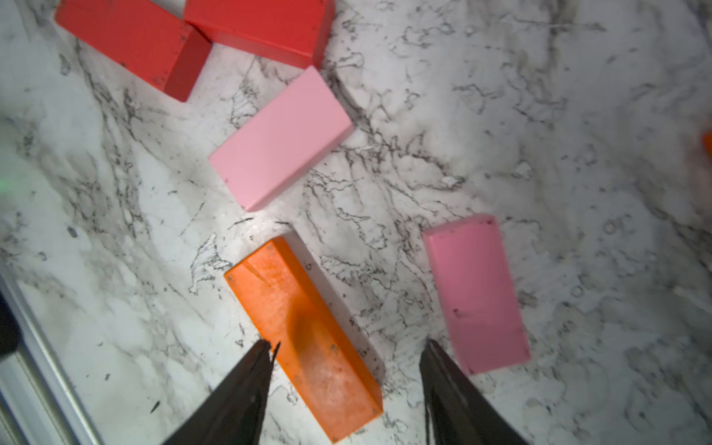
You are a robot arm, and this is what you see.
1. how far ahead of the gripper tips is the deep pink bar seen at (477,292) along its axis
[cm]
Around 2.0 centimeters forward.
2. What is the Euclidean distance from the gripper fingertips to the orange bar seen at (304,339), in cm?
The fingertips are 2.8 centimeters from the orange bar seen at (304,339).
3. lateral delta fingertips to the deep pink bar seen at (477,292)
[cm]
It's 5.4 centimeters right.
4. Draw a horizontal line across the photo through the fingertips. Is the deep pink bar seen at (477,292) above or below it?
The deep pink bar seen at (477,292) appears above the fingertips in the photo.
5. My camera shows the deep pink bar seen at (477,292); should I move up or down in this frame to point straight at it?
In the picture, up.
